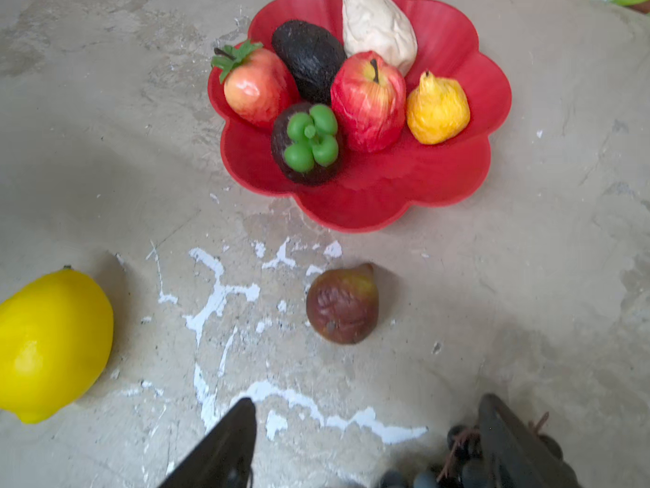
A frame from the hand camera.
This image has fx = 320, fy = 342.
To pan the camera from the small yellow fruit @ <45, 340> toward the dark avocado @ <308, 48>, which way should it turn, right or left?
Right.
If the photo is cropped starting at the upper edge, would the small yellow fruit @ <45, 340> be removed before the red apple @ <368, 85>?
No.
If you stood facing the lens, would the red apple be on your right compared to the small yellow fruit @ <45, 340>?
No.
